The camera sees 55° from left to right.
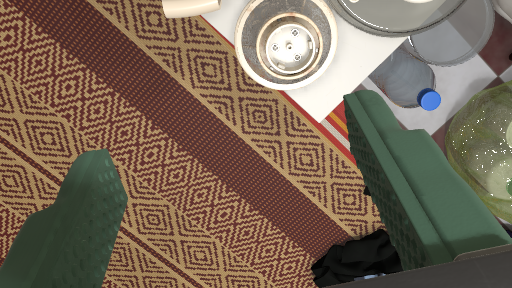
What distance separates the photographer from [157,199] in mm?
1140

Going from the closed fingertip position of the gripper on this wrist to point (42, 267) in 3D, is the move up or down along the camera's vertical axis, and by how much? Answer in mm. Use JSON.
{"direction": "down", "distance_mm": 25}

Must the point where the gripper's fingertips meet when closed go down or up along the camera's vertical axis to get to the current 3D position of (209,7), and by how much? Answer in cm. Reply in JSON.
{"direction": "up", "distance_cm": 10.9}

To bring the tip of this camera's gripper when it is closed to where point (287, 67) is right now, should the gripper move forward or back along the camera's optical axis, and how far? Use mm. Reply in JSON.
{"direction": "forward", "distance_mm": 430}

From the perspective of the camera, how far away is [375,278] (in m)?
0.064

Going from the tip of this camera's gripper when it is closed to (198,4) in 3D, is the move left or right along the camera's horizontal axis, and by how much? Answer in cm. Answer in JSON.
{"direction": "left", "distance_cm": 3.7}

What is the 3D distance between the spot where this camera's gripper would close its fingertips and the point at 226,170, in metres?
0.969

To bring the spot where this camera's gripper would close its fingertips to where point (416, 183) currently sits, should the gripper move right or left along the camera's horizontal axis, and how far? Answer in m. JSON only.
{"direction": "right", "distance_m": 0.041}

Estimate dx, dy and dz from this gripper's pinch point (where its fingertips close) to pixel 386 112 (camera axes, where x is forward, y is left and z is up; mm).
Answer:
(-23, -43, 10)

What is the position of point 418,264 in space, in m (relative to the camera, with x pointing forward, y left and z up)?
(0.093, -0.031, -0.023)

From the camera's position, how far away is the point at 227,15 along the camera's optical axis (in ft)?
1.961

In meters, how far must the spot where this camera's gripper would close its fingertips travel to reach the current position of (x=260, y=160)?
0.959

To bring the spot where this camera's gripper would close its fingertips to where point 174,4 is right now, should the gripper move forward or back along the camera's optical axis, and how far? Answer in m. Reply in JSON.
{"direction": "forward", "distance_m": 0.229}

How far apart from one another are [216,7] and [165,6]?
0.131 feet

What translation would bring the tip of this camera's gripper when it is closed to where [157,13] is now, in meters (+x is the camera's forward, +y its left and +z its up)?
(0.826, 0.190, 0.263)

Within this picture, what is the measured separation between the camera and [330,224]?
118.2cm

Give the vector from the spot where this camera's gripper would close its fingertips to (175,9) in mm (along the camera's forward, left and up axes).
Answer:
(230, 55, 107)

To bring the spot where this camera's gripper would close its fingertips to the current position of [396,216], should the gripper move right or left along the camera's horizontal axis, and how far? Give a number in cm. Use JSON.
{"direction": "right", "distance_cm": 3.7}
